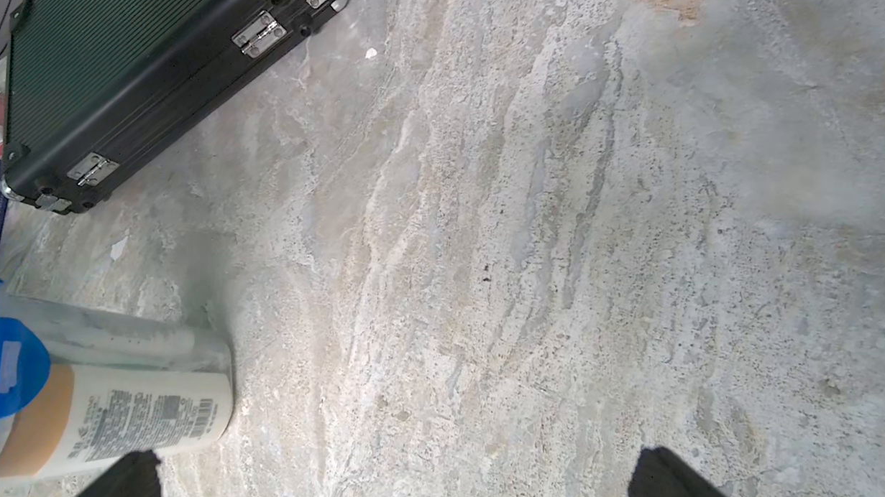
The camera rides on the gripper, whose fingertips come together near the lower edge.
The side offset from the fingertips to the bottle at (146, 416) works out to 12.0 centimetres to the left.
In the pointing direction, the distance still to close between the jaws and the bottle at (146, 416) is 10.7 centimetres.
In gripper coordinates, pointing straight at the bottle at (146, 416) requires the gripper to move down.
